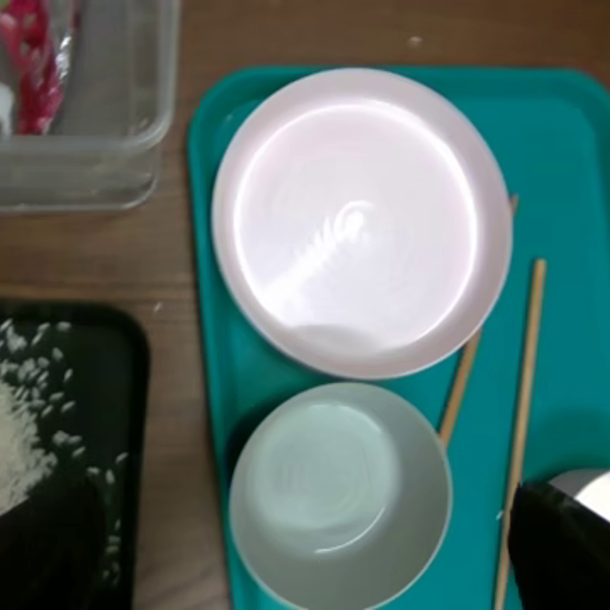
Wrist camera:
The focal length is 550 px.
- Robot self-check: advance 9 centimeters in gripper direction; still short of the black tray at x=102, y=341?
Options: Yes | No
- Yes
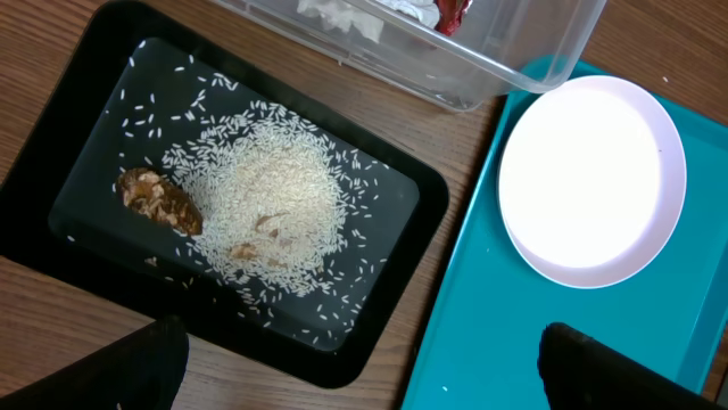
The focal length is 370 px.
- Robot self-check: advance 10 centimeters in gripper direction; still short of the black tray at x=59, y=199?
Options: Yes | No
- Yes
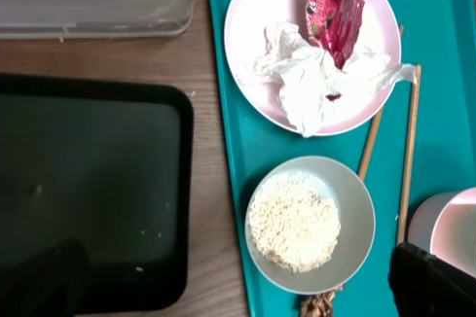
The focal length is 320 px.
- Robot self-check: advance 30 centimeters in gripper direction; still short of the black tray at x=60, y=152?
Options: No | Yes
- No
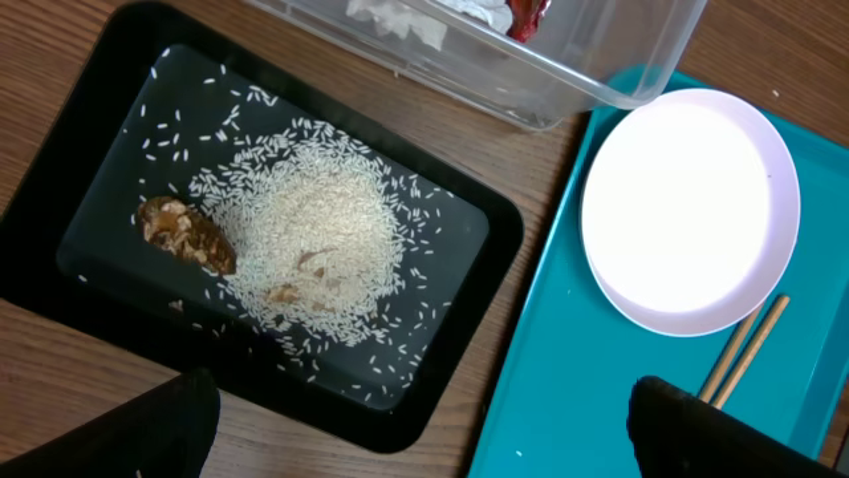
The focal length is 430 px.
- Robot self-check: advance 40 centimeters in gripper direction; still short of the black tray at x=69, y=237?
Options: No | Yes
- No
